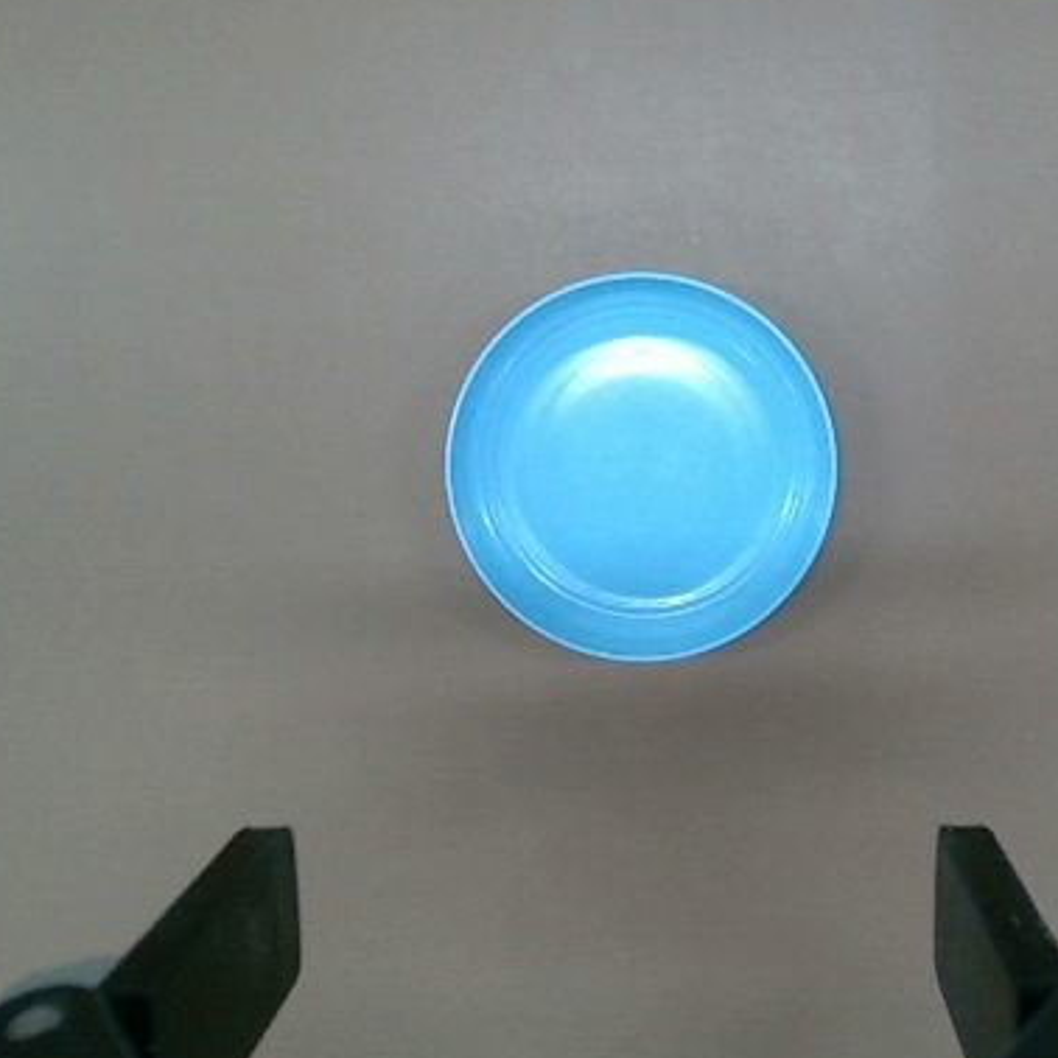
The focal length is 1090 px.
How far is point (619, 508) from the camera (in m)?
0.569
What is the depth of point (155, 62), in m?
0.559
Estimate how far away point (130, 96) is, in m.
0.560
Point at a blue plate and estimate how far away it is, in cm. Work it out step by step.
Position in the image: (639, 457)
Edges: (446, 467), (835, 467)
Size in the image = 835 - 446 = 389 px
Real size ≈ 19.8 cm
Distance from the camera = focal length · real size / size in the image = 1090 · 19.8 / 389 = 55.5 cm
